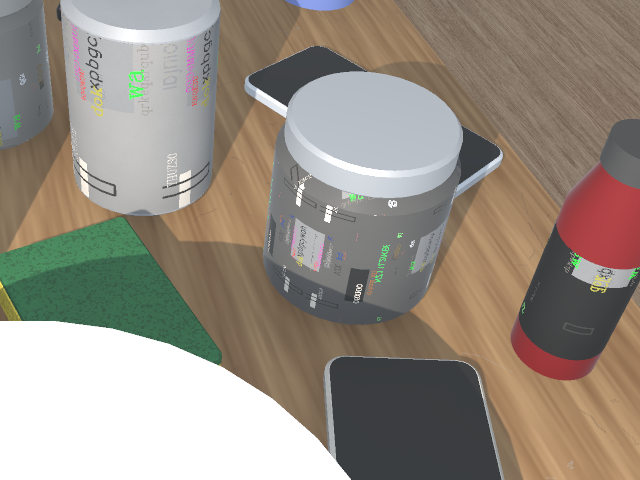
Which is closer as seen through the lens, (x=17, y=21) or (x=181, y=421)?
(x=181, y=421)

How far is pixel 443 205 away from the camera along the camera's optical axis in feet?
1.26

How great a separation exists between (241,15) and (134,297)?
12.34 inches

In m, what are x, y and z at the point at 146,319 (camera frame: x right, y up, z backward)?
(-0.074, -0.034, -0.372)

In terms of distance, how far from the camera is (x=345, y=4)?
65.9cm

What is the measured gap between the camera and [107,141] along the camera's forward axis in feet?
1.40

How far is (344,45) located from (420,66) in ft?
0.18

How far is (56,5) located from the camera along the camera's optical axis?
0.61 metres

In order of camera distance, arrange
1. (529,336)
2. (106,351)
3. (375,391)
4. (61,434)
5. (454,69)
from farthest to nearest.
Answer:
(454,69) > (529,336) > (375,391) > (61,434) > (106,351)

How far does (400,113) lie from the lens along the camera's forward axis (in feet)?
1.29

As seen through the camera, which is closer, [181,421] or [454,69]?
[181,421]

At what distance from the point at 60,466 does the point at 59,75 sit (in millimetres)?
317

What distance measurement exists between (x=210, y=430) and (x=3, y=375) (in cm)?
6.4

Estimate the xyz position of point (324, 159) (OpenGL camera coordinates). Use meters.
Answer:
(0.002, 0.033, -0.364)

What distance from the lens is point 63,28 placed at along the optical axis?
407mm

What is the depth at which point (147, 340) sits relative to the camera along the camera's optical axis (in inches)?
9.99

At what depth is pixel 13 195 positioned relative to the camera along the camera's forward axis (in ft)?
1.51

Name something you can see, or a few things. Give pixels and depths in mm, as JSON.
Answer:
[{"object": "jar", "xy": [360, 196], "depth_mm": 370}]
